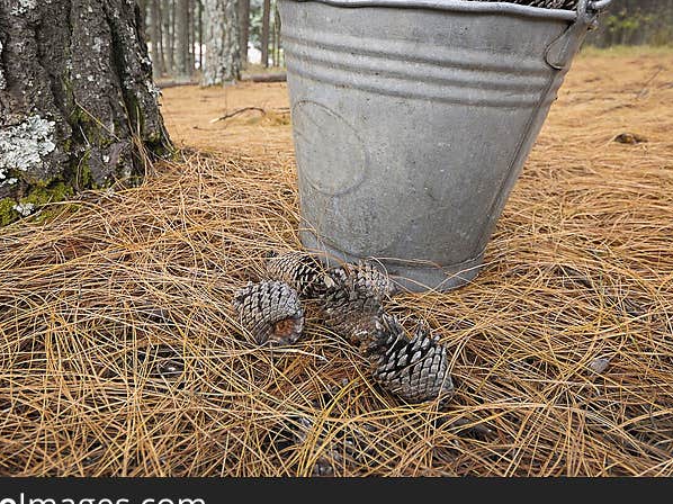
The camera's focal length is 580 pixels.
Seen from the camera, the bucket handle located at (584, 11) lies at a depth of 48.7 cm.
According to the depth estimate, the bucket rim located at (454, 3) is 46.4 cm from the camera.
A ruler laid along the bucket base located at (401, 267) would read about 17.8 cm.
